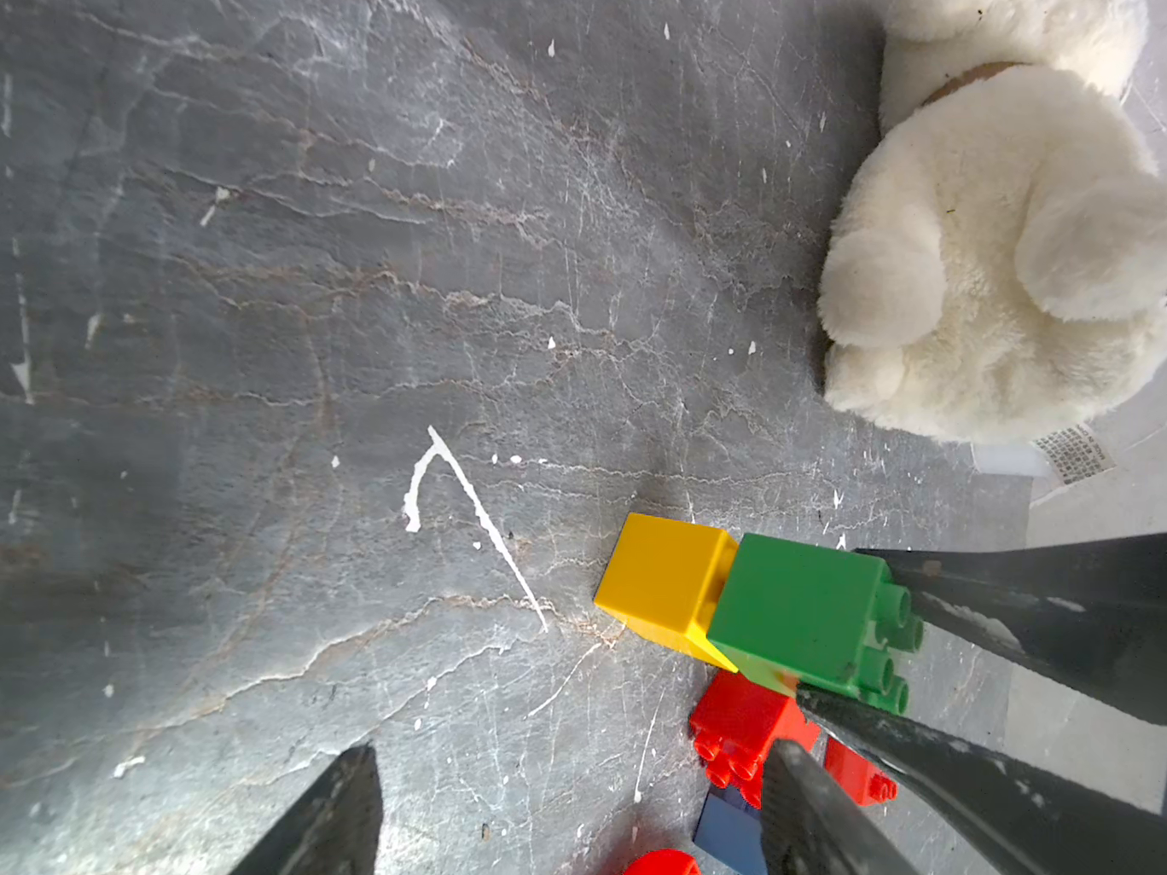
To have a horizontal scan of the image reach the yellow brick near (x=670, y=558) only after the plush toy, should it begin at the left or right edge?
Right.
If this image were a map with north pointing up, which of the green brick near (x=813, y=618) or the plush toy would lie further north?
The plush toy.
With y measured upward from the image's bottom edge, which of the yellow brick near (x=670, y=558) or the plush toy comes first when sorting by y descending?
The plush toy.
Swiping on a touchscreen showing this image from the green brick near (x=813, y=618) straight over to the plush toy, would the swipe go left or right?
Right.
